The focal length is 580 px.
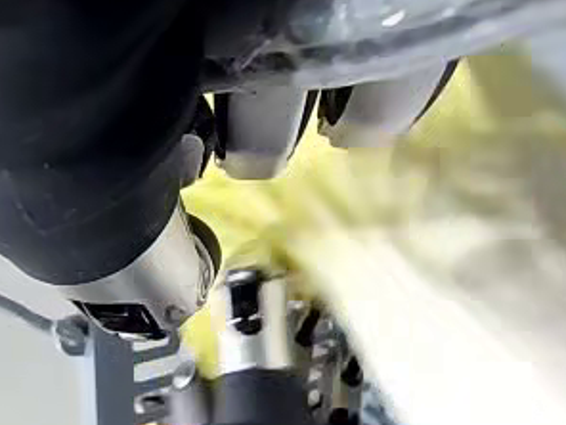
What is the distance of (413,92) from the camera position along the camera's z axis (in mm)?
97

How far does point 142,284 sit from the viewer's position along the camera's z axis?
9.1 cm

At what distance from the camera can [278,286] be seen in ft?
0.735

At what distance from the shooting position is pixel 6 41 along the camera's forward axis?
0.048m

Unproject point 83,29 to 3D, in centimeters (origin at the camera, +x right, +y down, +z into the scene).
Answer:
(-1.8, -1.7, 5.1)

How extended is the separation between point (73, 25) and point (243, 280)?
0.581 ft

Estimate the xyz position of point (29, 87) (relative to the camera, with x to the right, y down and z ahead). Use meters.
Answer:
(-0.024, -0.012, 0.053)

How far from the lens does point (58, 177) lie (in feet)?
0.212

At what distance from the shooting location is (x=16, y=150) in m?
0.059

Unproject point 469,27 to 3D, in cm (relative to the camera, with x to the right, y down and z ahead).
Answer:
(1.9, -1.9, 6.8)

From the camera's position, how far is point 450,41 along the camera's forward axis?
7.0 cm

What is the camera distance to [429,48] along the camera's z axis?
0.233ft

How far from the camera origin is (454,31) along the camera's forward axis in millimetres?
68
